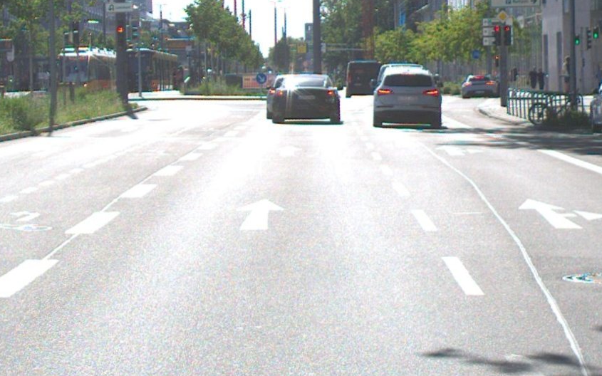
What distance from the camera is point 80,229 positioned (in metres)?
22.2

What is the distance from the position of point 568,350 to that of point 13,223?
1075 cm

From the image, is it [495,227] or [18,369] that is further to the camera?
[495,227]

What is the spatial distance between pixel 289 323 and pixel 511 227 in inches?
323

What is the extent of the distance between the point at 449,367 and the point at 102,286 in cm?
485

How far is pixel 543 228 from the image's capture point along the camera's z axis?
22166 mm

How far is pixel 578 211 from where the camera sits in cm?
2426

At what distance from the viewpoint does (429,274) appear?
17.5 metres

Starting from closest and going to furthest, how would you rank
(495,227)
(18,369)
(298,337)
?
(18,369)
(298,337)
(495,227)

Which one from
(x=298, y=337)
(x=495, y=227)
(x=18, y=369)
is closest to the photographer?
(x=18, y=369)

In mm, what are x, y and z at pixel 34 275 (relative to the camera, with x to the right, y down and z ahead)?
(-1893, 623, 17376)

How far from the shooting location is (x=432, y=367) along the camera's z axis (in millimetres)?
12378

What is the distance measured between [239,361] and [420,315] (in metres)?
2.54

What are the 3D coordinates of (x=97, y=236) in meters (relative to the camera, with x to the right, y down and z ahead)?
(-1.76, 0.42, 21.21)

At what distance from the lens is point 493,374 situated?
12184 millimetres

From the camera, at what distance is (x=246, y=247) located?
20.0 m

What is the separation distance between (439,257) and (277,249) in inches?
52.7

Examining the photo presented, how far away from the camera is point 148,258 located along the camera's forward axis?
1878cm

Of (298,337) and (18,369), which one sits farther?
(298,337)

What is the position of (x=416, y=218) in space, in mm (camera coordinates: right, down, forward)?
(1109, 291, 23525)

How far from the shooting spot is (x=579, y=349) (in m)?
13.1

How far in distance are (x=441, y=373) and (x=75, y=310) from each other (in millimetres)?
3695
